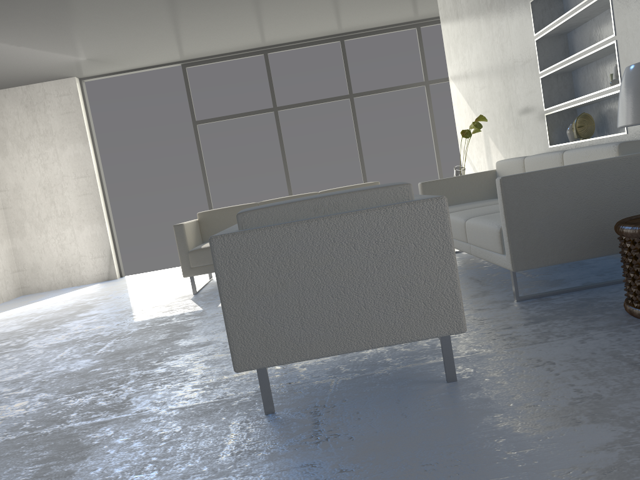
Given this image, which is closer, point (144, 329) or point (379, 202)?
point (379, 202)

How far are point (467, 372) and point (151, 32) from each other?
16.4 ft

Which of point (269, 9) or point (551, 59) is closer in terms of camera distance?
point (551, 59)

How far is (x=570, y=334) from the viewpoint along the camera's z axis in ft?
6.67

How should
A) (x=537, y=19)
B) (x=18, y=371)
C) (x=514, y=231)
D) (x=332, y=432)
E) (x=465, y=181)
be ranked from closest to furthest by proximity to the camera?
(x=332, y=432)
(x=514, y=231)
(x=18, y=371)
(x=537, y=19)
(x=465, y=181)

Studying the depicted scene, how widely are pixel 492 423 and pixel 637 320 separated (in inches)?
37.9

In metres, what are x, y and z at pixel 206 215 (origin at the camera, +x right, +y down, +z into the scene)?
(-1.04, -0.22, 5.08)

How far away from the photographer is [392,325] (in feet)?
5.69

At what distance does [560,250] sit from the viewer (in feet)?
8.31

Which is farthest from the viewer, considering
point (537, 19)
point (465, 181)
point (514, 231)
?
point (465, 181)

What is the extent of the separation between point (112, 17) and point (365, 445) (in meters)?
4.75

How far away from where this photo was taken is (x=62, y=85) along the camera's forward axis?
668 cm

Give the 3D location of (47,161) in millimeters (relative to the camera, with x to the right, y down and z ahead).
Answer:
(-3317, -956, 6755)

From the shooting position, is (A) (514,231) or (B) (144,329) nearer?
(A) (514,231)

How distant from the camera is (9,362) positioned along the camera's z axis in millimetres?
3208

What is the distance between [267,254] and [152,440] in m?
0.68

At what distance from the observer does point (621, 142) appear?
2599 millimetres

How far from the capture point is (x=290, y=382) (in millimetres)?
2033

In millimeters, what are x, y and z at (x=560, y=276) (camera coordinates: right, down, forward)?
(1285, 195, 2957)

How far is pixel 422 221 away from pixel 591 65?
251 centimetres

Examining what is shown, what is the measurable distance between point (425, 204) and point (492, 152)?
355 centimetres

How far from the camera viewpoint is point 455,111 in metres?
5.88

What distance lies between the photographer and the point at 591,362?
1742 millimetres
